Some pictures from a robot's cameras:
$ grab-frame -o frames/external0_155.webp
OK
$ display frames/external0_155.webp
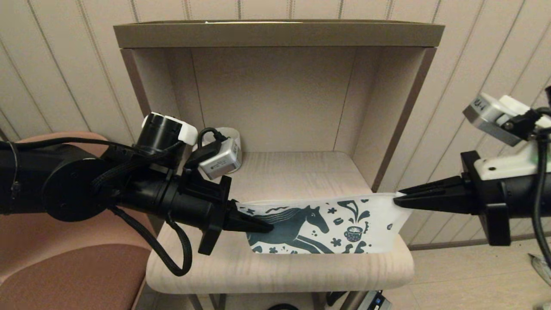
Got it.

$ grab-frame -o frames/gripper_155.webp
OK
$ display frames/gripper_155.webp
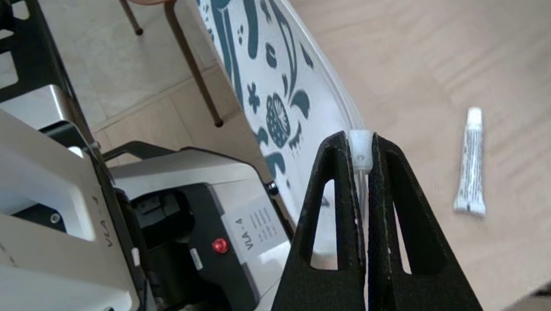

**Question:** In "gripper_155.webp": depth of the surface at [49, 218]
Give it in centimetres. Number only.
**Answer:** 48.5

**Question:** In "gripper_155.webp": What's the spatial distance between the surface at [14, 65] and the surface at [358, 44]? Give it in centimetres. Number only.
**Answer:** 46.8

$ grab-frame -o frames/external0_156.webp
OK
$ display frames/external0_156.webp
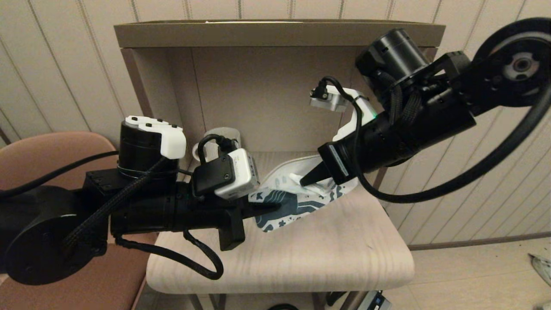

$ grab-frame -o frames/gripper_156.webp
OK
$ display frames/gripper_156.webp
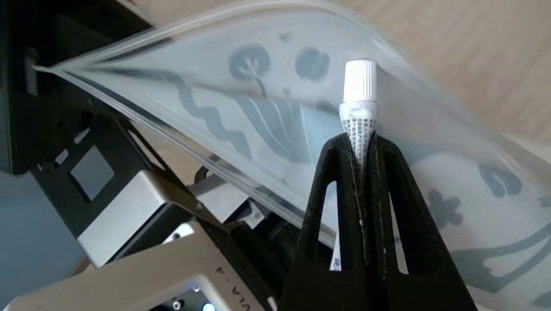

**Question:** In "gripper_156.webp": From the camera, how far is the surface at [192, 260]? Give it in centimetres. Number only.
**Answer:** 46.8

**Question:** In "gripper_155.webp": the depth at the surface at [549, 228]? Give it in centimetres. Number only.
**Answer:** 23.1

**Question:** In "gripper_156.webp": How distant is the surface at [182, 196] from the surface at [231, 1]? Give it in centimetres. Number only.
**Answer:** 31.4

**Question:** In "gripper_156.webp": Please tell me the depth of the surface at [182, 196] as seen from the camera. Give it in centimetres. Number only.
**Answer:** 54.4

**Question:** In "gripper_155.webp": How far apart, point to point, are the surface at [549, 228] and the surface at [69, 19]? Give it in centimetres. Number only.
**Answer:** 166.5

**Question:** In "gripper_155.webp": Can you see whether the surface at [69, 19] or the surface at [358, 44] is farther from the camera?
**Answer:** surface at [69, 19]

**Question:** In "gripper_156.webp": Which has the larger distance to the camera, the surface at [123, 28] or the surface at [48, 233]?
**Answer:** surface at [48, 233]

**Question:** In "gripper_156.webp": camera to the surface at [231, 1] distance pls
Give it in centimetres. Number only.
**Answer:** 28.9

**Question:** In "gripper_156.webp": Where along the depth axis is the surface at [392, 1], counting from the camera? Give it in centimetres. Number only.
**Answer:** 23.8

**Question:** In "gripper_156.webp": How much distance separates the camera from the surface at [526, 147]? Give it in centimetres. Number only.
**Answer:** 20.1

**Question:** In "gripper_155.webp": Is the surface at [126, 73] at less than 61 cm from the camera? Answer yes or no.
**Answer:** no

